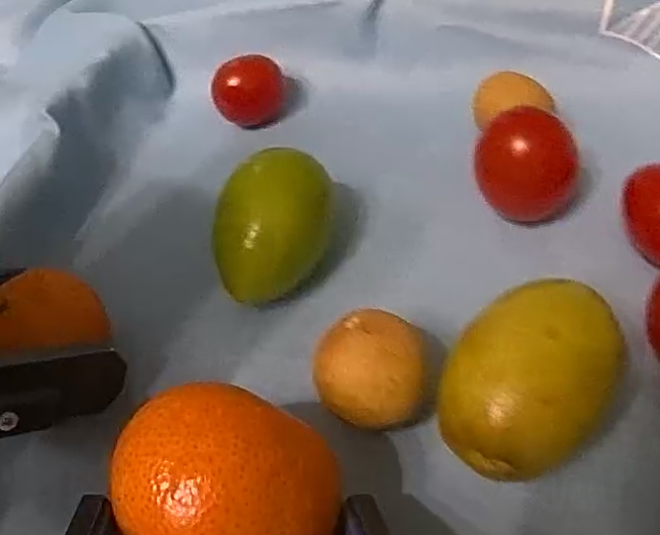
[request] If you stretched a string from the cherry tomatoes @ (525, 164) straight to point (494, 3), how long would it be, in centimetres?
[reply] 8.6
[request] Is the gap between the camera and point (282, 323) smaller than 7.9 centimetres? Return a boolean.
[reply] false
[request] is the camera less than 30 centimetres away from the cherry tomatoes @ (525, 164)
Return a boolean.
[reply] true
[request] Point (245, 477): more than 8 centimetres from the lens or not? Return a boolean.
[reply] true
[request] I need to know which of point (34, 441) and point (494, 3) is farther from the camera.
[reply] point (494, 3)
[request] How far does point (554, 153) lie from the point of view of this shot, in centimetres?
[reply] 15.7
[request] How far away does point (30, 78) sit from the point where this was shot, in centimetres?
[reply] 27.5
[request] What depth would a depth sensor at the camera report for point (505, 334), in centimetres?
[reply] 11.8
